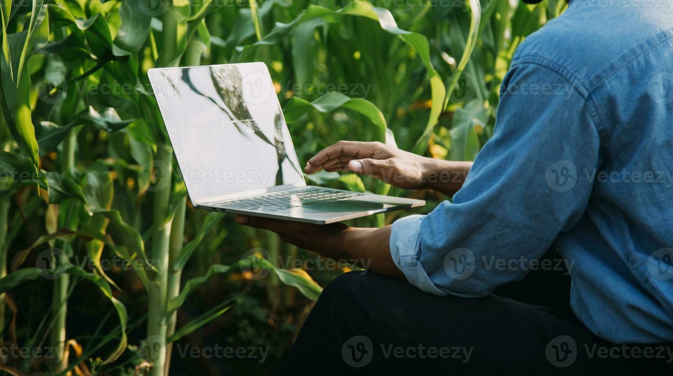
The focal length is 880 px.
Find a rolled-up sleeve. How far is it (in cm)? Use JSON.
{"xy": [509, 192], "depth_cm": 103.2}
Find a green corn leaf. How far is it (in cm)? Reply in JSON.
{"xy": [248, 263], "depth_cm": 155.6}
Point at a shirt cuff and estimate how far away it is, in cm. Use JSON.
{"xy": [410, 253], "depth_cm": 111.1}
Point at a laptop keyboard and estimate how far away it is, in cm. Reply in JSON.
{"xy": [289, 198], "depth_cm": 136.7}
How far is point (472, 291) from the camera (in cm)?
111.4
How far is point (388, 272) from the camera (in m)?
1.16
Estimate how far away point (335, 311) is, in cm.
115.6
